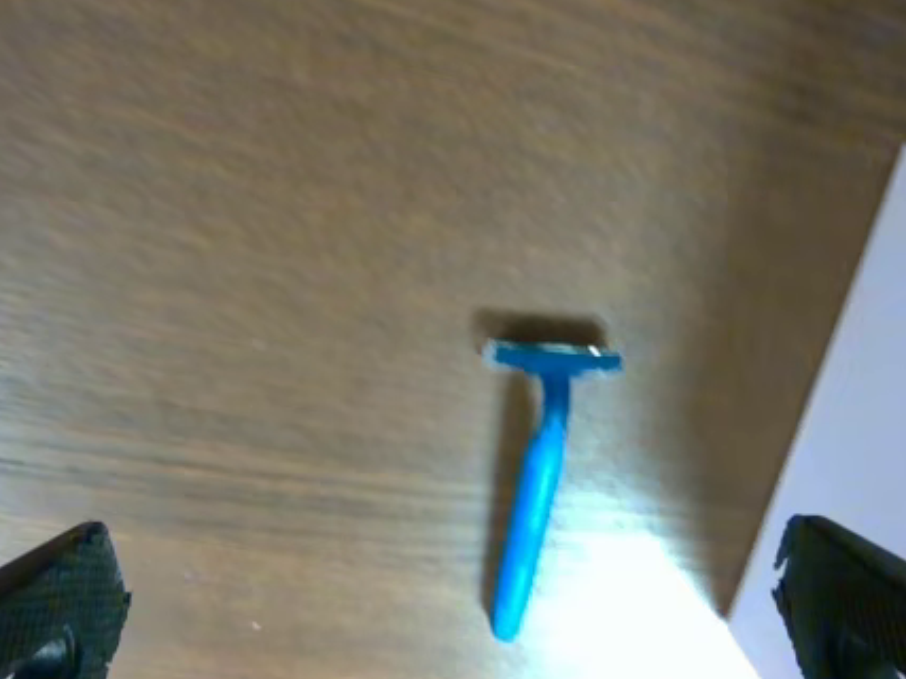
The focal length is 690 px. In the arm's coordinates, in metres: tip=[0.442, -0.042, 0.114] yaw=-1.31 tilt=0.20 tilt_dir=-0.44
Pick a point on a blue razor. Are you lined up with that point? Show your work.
Blue razor: at (556, 363)
Where the gripper would land: (402, 305)
Offset right in the picture ≈ 0.047 m
Offset up in the picture ≈ -0.017 m
Picture right, in the arm's axes = (cos(yaw), sin(yaw)) = (cos(-1.31), sin(-1.31)) = (0.258, -0.966)
Picture up, in the arm's axes = (-sin(yaw), cos(yaw)) = (0.966, 0.258)
Move = offset right × picture right + offset up × picture up = 0.047 × (0.258, -0.966) + (-0.017) × (0.966, 0.258) = (-0.004, -0.050) m
New position = tip + move = (0.442, -0.042) + (-0.004, -0.050) = (0.438, -0.092) m
Length of the move = √((-0.004)² + (-0.050)²) = 0.050 m
Lined up (within 0.02 m)? 0.050 ≥ 0.02, so no
